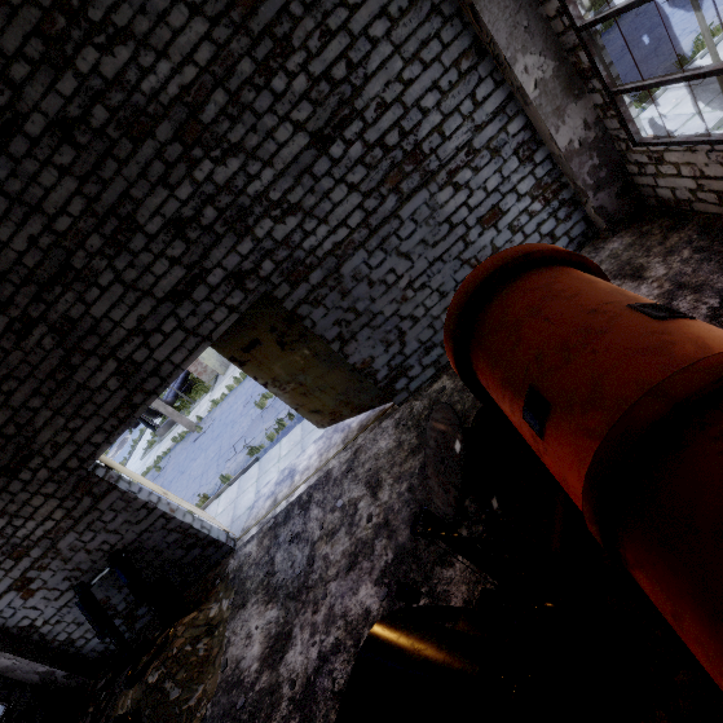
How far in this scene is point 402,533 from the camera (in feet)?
22.7

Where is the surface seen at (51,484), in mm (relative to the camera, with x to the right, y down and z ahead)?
(-6510, 2559, 9086)

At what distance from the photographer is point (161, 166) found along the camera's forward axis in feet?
21.9

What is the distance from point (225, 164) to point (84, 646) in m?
12.6

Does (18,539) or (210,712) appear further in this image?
(18,539)

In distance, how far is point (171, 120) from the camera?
6401 millimetres

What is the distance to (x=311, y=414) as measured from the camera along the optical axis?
11.0m

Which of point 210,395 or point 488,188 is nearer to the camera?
point 488,188

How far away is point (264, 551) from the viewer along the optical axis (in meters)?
9.67

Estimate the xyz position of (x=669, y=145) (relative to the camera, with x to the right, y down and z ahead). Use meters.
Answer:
(4.69, -3.29, 5.98)

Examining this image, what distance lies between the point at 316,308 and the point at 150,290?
2.96m

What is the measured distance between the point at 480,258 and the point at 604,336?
4749mm

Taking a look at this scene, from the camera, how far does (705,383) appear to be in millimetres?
2727

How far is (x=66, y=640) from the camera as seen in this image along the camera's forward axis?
1125cm

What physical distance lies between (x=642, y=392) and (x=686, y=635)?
156 centimetres

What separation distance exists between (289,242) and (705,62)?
38.4 ft

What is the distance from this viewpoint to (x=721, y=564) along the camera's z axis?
227 cm

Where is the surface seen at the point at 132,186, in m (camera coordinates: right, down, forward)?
(-3.71, -2.85, 6.75)

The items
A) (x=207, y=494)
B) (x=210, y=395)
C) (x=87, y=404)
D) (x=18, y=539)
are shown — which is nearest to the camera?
(x=87, y=404)

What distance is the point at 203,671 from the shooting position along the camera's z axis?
27.5 feet

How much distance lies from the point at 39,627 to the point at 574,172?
15.9 meters

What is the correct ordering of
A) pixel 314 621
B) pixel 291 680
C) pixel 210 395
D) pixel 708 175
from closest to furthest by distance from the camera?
pixel 708 175 → pixel 291 680 → pixel 314 621 → pixel 210 395
